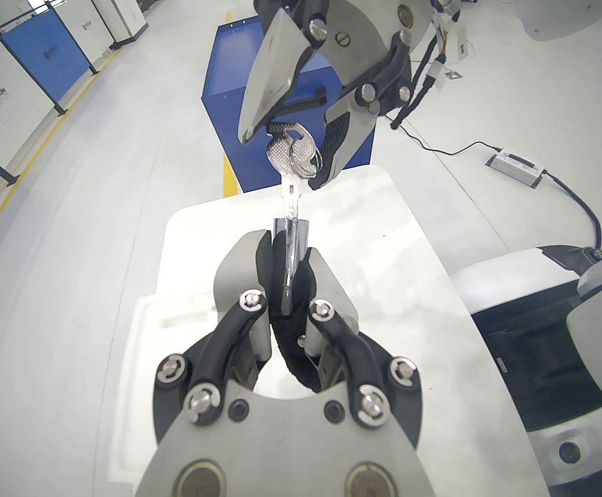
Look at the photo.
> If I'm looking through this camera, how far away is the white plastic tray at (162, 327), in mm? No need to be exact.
416 mm
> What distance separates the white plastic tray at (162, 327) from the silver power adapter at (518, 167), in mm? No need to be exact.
1795 mm
